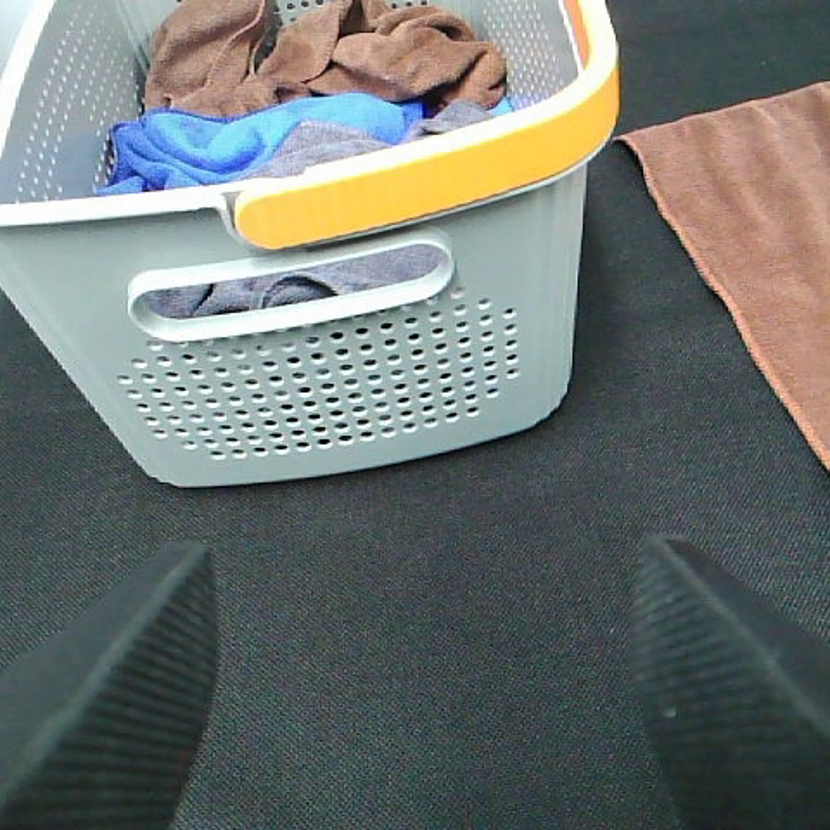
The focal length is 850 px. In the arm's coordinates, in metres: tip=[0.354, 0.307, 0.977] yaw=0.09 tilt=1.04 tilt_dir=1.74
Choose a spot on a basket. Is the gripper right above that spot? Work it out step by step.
Basket: at (441, 362)
Where the gripper would land: below the image
Gap right in the image ≈ -0.009 m
Gap up in the image ≈ 0.190 m
Image right, in the arm's axes = (cos(yaw), sin(yaw)) = (cos(0.09), sin(0.09)) = (0.996, 0.090)
Image up, in the arm's axes = (-sin(yaw), cos(yaw)) = (-0.090, 0.996)
Move = gap right * image right + gap up * image up = -0.009 * (0.996, 0.090) + 0.190 * (-0.090, 0.996) = (-0.026, 0.188) m
New position = tip + move = (0.354, 0.307) + (-0.026, 0.188) = (0.328, 0.495) m
Distance to move = sqrt((-0.026)^2 + 0.188^2) = 0.190 m
Lined up (within 0.02 m)? 0.190 >= 0.02, so no
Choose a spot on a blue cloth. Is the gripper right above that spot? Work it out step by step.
Blue cloth: at (172, 147)
Where the gripper would land: below the image
Gap right in the image ≈ -0.160 m
Gap up in the image ≈ 0.356 m
Image right, in the arm's axes = (cos(yaw), sin(yaw)) = (cos(0.09), sin(0.09)) = (0.996, 0.090)
Image up, in the arm's axes = (-sin(yaw), cos(yaw)) = (-0.090, 0.996)
Move = gap right * image right + gap up * image up = -0.160 * (0.996, 0.090) + 0.356 * (-0.090, 0.996) = (-0.191, 0.340) m
New position = tip + move = (0.354, 0.307) + (-0.191, 0.340) = (0.163, 0.647) m
Distance to move = sqrt((-0.191)^2 + 0.340^2) = 0.390 m
Lined up (within 0.02 m)? 0.390 >= 0.02, so no
